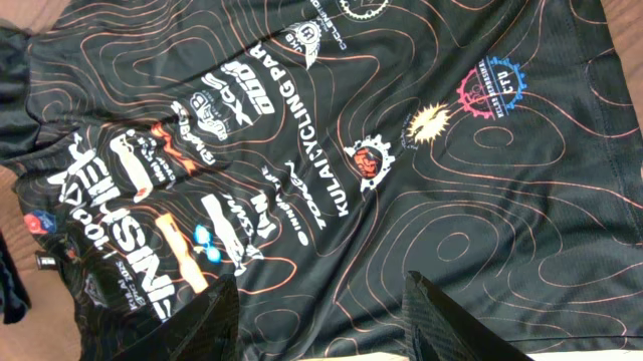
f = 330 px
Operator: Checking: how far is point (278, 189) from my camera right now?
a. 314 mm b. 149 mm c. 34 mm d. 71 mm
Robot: a.
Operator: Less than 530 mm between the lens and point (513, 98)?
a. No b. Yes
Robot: b.
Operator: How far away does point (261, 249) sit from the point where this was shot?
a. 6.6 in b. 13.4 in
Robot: b.
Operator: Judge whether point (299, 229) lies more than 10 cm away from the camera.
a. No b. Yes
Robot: b.
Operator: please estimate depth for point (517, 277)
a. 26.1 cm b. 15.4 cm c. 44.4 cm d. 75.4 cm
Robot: a.
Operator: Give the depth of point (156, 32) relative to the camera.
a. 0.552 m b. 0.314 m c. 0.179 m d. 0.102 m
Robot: b.
